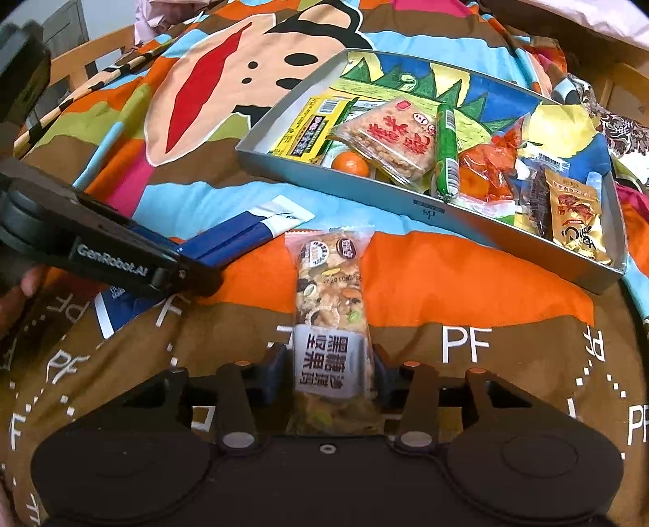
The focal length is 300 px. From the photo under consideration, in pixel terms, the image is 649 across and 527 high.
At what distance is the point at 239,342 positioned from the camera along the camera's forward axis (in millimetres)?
162

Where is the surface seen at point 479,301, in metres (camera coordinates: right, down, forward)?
(0.095, 0.014, 0.174)

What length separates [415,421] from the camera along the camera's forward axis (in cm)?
6.2

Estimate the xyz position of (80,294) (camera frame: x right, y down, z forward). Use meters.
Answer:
(-0.187, 0.011, 0.172)

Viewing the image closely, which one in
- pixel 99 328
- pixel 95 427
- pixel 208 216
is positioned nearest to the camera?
pixel 95 427

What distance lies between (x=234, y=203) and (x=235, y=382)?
0.647 feet

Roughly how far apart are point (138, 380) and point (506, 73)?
1.750 ft

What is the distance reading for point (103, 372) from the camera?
0.14m

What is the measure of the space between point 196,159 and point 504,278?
295 mm

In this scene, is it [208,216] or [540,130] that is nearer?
[208,216]

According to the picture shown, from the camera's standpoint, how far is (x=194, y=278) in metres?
0.15

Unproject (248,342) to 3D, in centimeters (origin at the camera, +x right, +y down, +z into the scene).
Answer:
(-4.4, 3.5, 16.2)

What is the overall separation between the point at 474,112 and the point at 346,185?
0.699ft

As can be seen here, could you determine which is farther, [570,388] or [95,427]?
[570,388]

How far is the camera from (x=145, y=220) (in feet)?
0.77

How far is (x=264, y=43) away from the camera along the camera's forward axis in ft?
1.10

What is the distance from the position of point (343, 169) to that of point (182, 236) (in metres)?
0.14

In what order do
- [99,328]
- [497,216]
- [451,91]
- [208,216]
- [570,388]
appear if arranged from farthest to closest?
[451,91] > [208,216] > [497,216] > [99,328] > [570,388]

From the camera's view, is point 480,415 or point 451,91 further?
point 451,91

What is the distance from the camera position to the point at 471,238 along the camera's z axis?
0.20 m

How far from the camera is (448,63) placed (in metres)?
0.33

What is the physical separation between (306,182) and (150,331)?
0.17 metres

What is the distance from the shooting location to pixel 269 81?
0.33 meters
